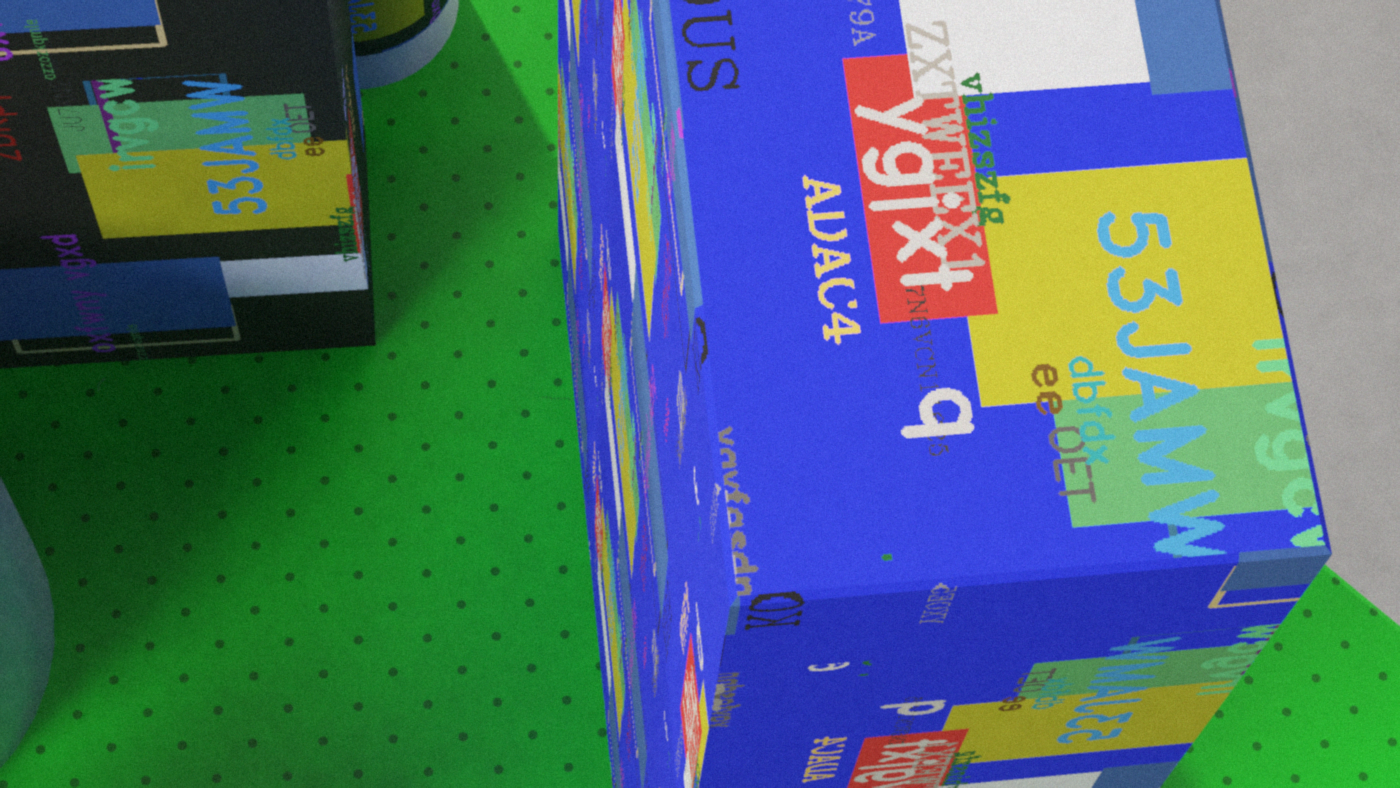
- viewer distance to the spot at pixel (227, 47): 50.2 centimetres
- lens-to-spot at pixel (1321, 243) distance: 160.9 centimetres
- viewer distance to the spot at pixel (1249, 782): 59.6 centimetres
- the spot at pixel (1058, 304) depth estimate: 29.7 centimetres
